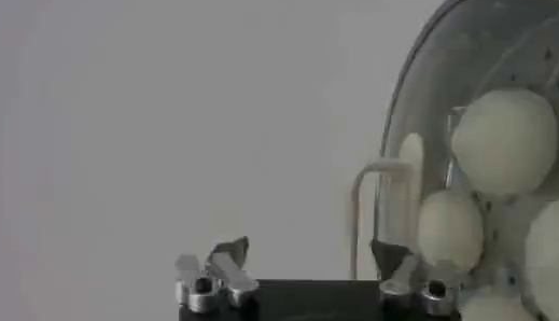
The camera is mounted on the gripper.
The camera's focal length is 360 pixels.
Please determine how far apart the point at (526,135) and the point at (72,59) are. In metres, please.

0.573 metres

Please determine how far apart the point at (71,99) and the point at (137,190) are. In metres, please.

0.163 metres

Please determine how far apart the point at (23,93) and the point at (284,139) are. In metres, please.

0.389 metres

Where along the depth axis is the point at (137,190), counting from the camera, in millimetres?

543 millimetres

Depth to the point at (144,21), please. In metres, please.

0.523 metres

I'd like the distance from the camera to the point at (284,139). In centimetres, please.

53.9 centimetres

